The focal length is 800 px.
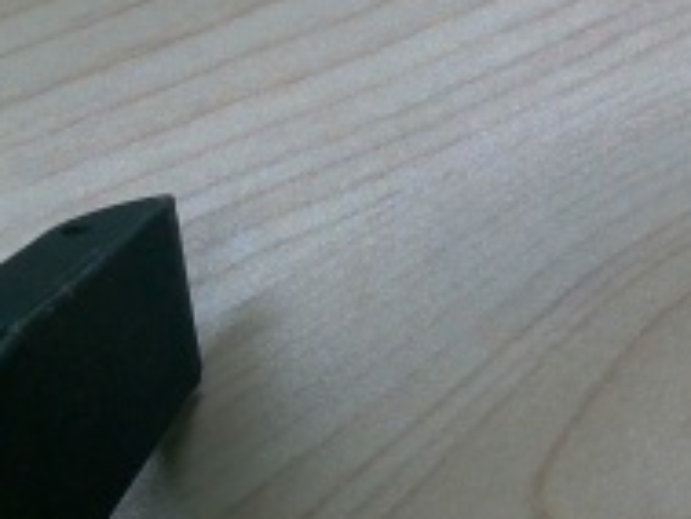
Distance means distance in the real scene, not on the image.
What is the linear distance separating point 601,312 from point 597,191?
18 millimetres

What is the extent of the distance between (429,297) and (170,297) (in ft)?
0.12

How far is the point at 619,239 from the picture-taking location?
0.354 feet

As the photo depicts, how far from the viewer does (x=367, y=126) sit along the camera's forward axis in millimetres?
121

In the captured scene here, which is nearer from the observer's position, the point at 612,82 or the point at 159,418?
the point at 159,418

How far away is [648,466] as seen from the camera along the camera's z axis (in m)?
0.10

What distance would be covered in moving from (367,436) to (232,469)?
17 millimetres

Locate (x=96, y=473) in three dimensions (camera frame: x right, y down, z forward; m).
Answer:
(-0.022, 0.019, 0.080)

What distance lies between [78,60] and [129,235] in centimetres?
6.2

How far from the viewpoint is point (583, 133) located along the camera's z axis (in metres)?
0.12

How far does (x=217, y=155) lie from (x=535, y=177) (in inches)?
1.86

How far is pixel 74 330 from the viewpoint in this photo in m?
0.08

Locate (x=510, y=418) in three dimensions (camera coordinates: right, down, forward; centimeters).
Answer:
(2.2, 2.1, 10.2)

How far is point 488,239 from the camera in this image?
111 millimetres

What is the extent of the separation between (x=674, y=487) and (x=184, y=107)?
0.293 ft

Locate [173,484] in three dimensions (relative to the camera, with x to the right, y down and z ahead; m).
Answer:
(-0.020, 0.028, 0.107)

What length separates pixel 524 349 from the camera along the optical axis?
10.5 cm

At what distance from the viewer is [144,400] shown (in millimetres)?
87

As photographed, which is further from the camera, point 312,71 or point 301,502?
point 312,71

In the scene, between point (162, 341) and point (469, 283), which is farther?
point (469, 283)

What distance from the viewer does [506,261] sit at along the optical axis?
0.11 meters
